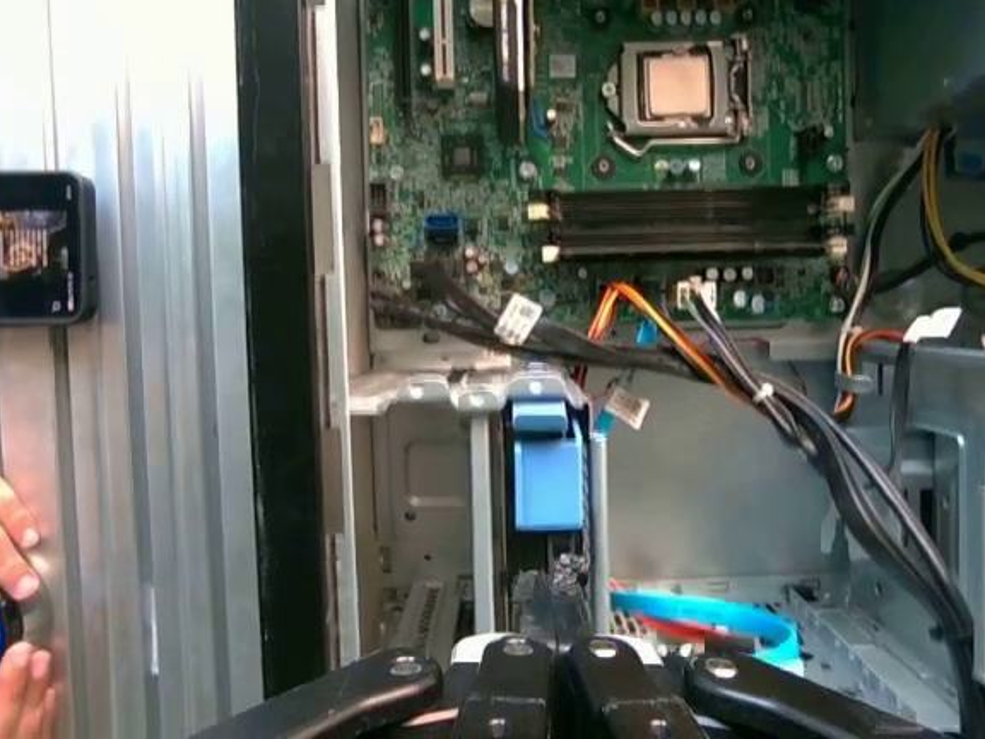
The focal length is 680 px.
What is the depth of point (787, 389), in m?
0.298
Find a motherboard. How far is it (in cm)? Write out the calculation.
Pixel: (606, 101)
Edges: (368, 121), (845, 121)
Size in the image = 845 - 368 = 477 px
Physical size ≈ 24.2 cm
Depth = focal length · physical size / size in the image = 680 · 24.2 / 477 = 34.5 cm
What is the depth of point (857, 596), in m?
0.349
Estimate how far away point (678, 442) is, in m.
0.368
